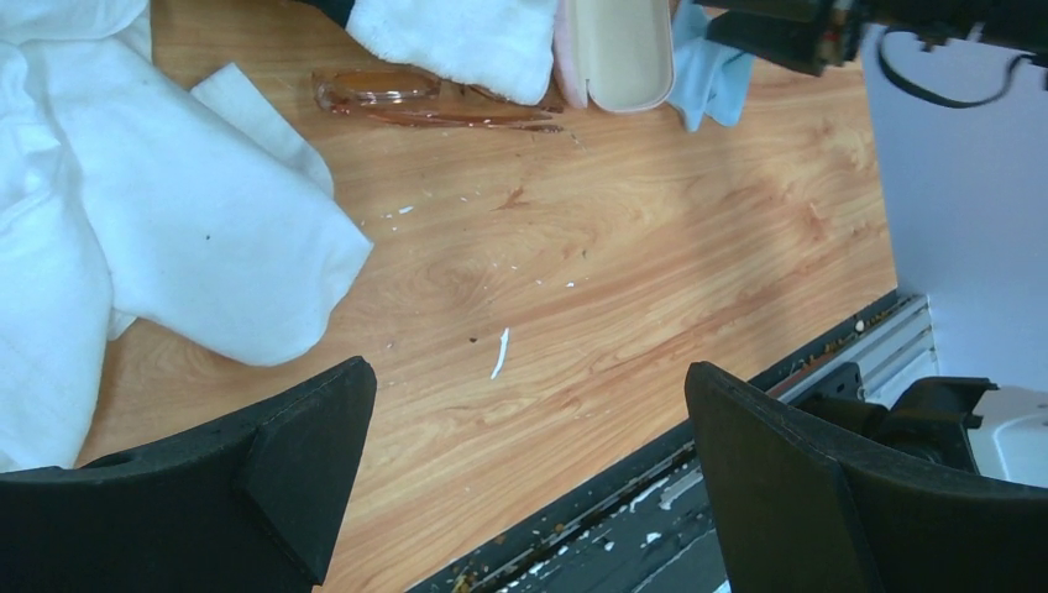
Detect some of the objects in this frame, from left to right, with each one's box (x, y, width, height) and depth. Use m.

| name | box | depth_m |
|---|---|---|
| white cloth | [0, 0, 371, 471] | 0.208 |
| white cloth | [346, 0, 213, 105] | 0.248 |

